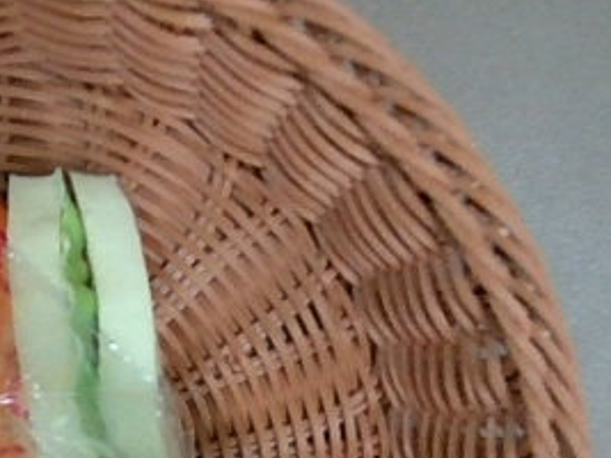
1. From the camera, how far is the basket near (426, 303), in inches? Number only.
8.3
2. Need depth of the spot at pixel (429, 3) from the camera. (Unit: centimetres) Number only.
24.1
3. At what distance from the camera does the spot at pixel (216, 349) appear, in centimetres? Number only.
22.7
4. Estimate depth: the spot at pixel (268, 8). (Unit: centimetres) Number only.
18.4
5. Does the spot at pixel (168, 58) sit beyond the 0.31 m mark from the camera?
Nope
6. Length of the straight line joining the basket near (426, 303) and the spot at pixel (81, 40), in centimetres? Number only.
10.0
